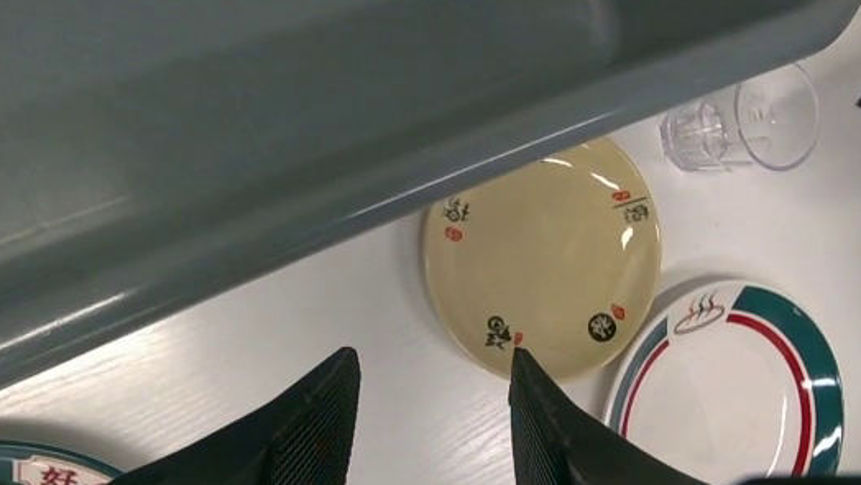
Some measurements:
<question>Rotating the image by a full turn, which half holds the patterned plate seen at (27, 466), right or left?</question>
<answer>left</answer>
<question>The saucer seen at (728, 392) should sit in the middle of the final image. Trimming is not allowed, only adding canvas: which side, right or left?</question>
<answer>right</answer>
